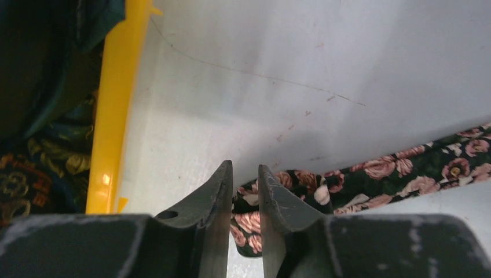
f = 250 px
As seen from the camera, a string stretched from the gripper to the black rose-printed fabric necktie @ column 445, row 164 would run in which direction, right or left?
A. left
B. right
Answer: B.
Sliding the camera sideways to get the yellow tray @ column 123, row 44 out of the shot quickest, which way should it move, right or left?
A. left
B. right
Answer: B.
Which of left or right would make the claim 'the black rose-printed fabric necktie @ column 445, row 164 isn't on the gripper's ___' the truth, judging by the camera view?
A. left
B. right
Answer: A.
